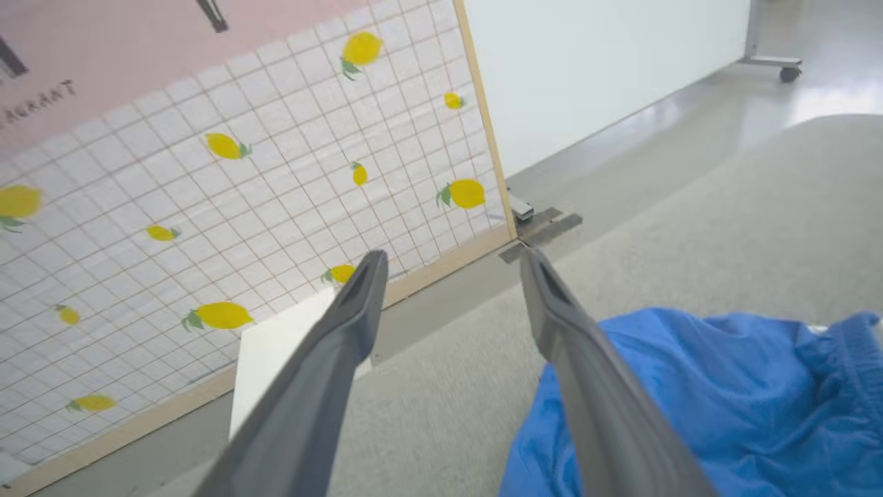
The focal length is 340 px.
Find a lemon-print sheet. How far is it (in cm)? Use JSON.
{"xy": [203, 206], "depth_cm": 59.4}
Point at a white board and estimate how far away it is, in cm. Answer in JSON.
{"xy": [583, 59], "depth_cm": 95.6}
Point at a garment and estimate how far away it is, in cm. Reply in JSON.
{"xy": [764, 388], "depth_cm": 15.8}
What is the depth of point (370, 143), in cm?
65.6
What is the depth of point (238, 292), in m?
0.694
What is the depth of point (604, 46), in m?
0.962
